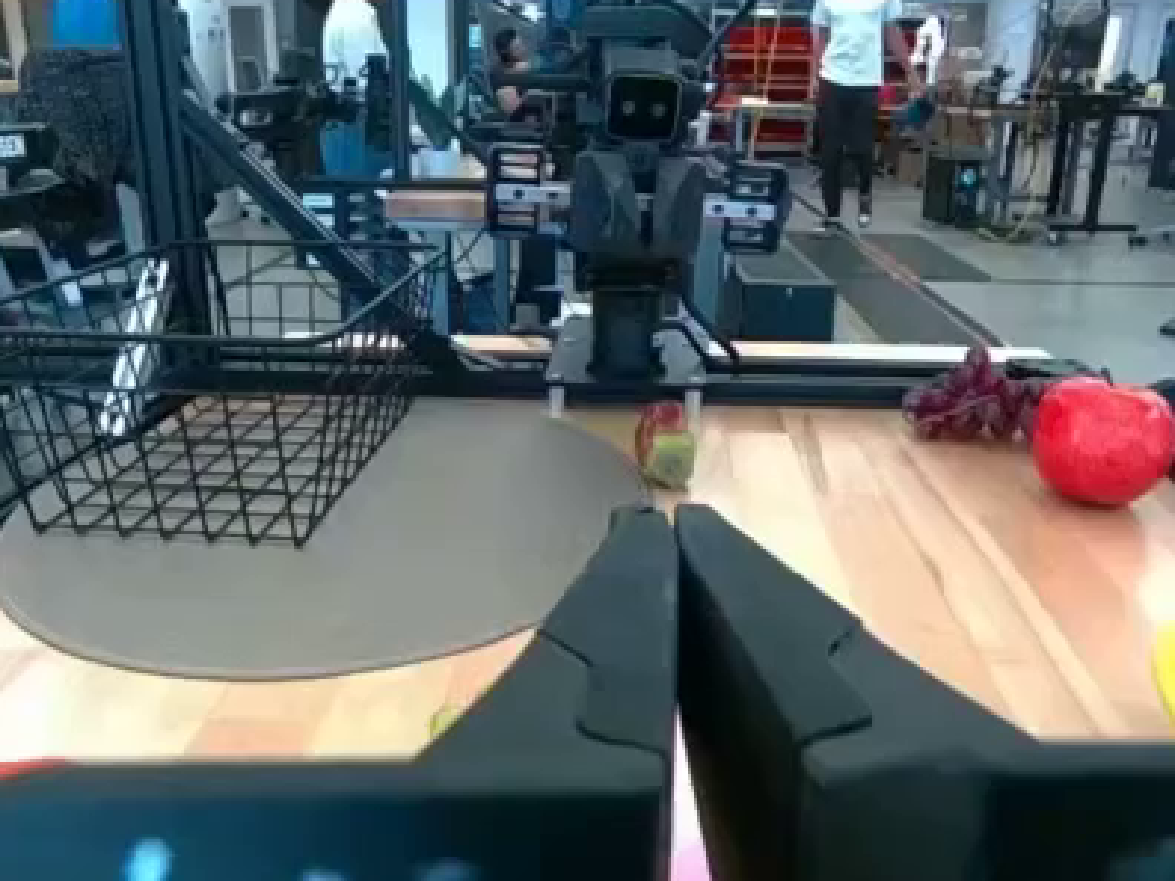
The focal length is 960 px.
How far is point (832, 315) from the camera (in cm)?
266.4
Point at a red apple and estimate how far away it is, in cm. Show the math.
Location: (1105, 440)
Edge pixels: (1094, 503), (1114, 386)
Span in the image = sqrt((1114 - 1094)**2 + (503 - 386)**2) = 119 px
Real span ~ 7.2 cm
Distance = focal length * real span / span in the image = 960 * 7.2 / 119 = 58.1 cm
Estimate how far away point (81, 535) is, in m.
0.538
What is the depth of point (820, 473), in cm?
63.7
